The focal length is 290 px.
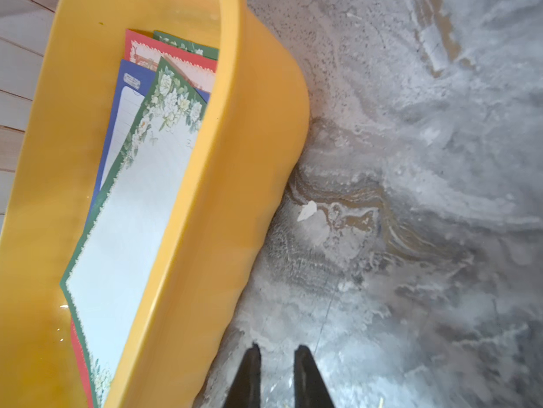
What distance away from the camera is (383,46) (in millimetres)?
129

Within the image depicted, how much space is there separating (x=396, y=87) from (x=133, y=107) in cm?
22.9

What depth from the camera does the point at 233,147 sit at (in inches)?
4.28

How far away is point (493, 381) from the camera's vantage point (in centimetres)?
9.4

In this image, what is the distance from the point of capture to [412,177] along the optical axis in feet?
0.381

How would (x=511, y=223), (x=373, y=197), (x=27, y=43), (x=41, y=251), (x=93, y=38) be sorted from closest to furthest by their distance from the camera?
(x=511, y=223) < (x=373, y=197) < (x=93, y=38) < (x=41, y=251) < (x=27, y=43)

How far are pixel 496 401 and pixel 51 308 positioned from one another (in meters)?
0.388

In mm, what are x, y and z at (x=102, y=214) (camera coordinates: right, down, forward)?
(-159, 9, 280)

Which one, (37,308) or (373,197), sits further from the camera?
(37,308)

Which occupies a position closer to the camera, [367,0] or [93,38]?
[367,0]

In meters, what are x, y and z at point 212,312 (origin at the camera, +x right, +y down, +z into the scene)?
(-0.029, 0.049, 0.144)

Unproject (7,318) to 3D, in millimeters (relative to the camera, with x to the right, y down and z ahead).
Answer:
(-263, 107, 301)

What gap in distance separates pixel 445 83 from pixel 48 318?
0.404m

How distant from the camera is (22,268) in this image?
11.75 inches

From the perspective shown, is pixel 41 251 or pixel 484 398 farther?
pixel 41 251

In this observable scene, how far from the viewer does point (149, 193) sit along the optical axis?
0.238m

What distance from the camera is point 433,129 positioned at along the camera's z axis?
113mm

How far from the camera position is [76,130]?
0.281 metres

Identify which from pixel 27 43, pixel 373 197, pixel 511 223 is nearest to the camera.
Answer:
pixel 511 223

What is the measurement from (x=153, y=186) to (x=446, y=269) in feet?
0.681

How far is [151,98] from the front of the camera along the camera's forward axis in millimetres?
247

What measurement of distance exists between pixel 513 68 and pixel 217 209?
0.116 m

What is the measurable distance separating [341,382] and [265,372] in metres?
0.045
